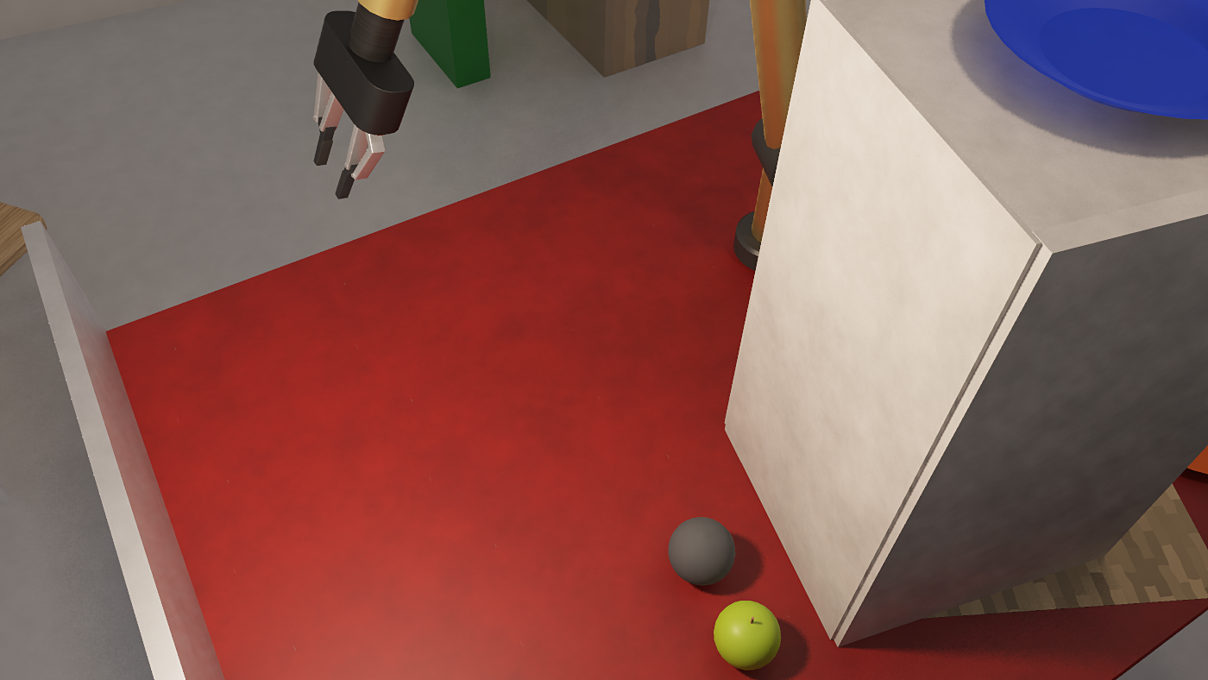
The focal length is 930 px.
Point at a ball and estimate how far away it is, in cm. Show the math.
Location: (701, 550)
Endpoints: (701, 517), (701, 584)
Span in the image = 584 − 517 = 67 px
True span ≈ 6.4 cm
Depth = focal length × true span ÷ span in the image = 930 × 6.4 ÷ 67 = 88.8 cm
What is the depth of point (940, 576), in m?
0.84
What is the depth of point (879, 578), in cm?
79.3
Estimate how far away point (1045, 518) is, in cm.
81.7
